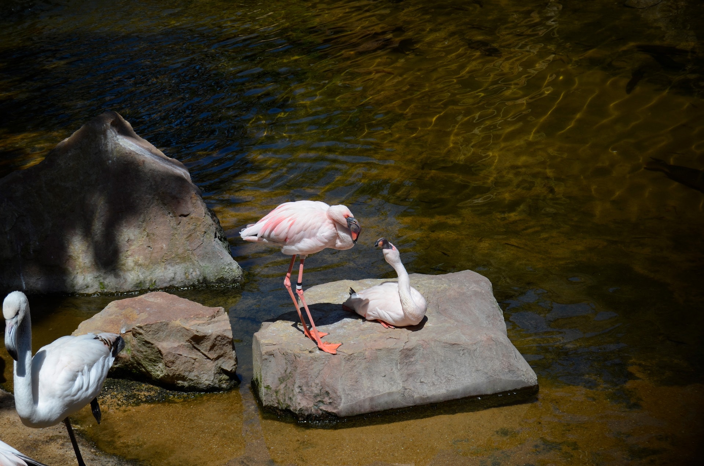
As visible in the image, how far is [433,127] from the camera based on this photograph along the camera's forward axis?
52.9ft

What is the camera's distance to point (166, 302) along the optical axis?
890cm

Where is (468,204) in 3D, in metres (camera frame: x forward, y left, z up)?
(12.91, -1.23, 0.30)

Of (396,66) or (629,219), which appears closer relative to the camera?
(629,219)

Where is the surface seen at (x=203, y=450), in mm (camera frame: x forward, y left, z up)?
(7312, 890, -1303)

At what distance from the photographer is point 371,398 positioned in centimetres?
771

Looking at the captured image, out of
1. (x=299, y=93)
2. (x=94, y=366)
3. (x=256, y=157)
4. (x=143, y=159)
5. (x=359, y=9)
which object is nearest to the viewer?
(x=94, y=366)

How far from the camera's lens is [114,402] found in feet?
26.9

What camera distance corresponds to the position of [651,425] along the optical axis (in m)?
7.45

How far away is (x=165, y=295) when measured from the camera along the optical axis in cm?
918

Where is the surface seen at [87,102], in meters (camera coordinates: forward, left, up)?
(19.58, 4.25, 2.09)

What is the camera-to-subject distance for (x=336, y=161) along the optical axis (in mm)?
14945

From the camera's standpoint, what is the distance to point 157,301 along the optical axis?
8945 millimetres

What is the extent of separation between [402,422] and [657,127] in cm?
830

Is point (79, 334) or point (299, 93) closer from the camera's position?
point (79, 334)

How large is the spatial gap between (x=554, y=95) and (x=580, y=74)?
853 millimetres

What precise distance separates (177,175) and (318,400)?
3577 mm

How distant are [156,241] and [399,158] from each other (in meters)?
4.95

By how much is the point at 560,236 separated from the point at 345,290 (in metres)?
3.03

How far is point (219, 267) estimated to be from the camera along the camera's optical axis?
10.8 m

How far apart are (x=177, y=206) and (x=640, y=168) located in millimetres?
5561

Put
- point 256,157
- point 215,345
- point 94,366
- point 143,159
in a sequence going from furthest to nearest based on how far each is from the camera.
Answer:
point 256,157 → point 143,159 → point 215,345 → point 94,366
